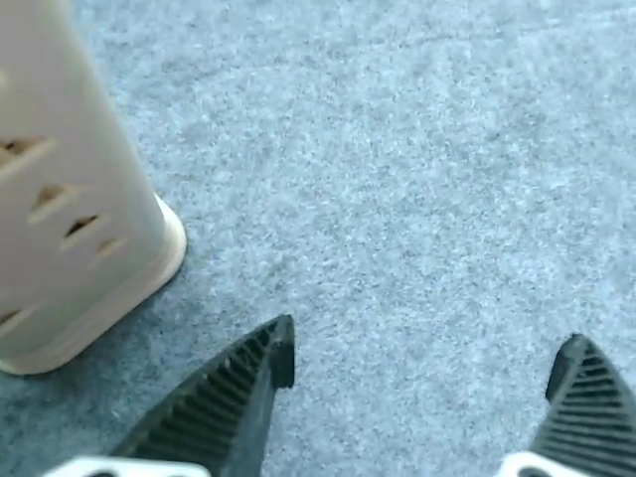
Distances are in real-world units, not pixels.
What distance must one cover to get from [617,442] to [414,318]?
0.093m

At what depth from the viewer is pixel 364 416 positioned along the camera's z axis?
155 mm

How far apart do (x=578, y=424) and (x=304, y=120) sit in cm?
14.4

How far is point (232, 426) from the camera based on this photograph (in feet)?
0.285

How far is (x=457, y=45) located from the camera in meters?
0.206

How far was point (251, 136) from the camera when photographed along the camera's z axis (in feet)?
0.595

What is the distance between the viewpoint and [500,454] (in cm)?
15.8

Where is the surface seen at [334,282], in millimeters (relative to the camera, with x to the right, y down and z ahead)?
(3, 16, 168)

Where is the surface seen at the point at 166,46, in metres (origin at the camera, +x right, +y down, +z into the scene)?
(-0.065, -0.078, 0.182)

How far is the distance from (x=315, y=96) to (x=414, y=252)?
78mm

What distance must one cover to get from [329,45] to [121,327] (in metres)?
0.140

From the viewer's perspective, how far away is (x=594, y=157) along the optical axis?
197mm

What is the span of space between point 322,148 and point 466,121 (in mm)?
66

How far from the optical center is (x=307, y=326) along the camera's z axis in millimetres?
162

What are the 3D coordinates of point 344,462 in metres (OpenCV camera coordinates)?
(0.006, 0.074, 0.148)

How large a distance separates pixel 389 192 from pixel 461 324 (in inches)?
2.31

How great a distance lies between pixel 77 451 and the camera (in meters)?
0.141

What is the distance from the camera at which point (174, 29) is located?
0.184 metres
